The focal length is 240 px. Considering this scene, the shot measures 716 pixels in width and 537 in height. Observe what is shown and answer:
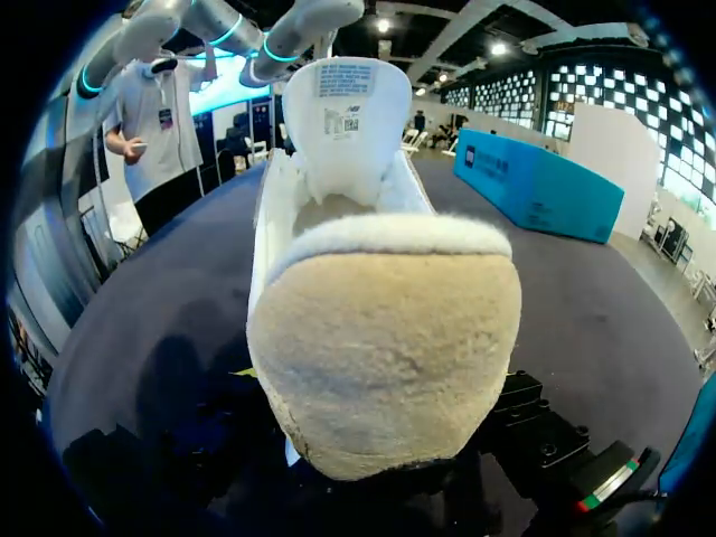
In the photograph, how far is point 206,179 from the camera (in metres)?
2.181

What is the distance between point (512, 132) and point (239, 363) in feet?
25.170

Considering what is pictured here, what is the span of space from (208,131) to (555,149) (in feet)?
25.658

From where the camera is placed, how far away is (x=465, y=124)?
211.49 inches

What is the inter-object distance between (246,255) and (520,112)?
793.9cm

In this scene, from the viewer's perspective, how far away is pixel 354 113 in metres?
0.118

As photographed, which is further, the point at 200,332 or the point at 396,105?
the point at 200,332

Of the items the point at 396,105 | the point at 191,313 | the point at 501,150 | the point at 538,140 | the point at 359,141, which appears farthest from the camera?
the point at 538,140

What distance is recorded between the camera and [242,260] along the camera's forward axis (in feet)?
0.732

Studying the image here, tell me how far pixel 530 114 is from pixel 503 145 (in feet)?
24.428

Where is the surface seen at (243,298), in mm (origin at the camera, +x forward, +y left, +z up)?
(178, 111, -20)

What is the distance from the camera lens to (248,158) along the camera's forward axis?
2821mm

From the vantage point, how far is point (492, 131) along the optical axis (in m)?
5.258

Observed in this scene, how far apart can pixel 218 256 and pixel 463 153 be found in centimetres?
58.9

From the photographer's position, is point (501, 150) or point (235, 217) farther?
point (501, 150)

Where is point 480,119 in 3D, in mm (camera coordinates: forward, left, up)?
(5207, -3085, 4507)

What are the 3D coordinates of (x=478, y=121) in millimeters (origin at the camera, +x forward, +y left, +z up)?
(5256, -3016, 4436)

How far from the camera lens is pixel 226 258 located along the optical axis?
0.224 meters

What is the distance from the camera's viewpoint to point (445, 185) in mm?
487

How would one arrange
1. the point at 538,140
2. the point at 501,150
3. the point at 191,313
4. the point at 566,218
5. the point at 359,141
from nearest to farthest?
1. the point at 359,141
2. the point at 191,313
3. the point at 566,218
4. the point at 501,150
5. the point at 538,140

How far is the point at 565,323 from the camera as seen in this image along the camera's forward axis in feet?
0.537

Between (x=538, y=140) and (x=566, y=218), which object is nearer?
(x=566, y=218)

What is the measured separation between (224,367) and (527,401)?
0.550ft
